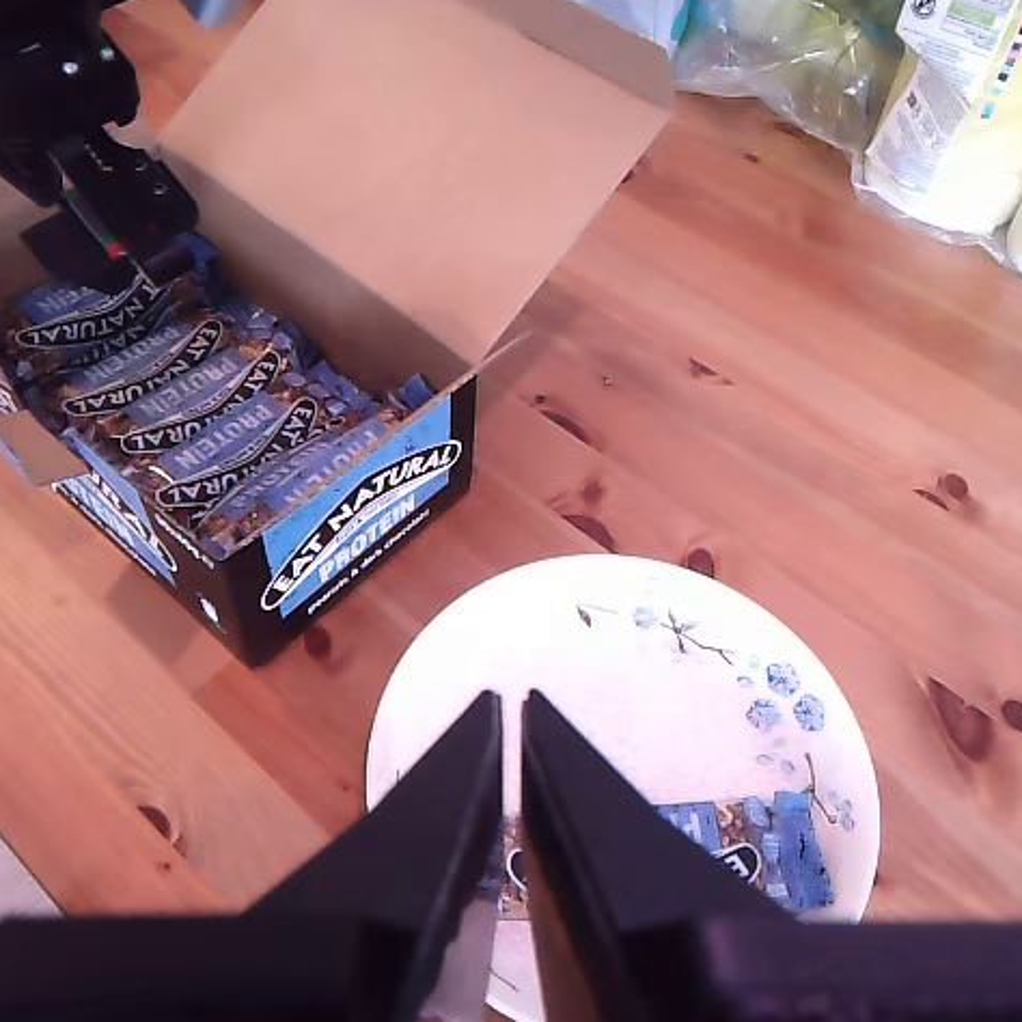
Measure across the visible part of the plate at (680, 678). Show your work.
Real size ~ 18.9 cm
Edges: (404, 657), (874, 776)
Size in the image = sqrt((874 - 404)**2 + (776 - 657)**2) = 485 px
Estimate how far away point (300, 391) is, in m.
0.504
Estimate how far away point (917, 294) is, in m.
0.603
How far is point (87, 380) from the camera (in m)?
0.498
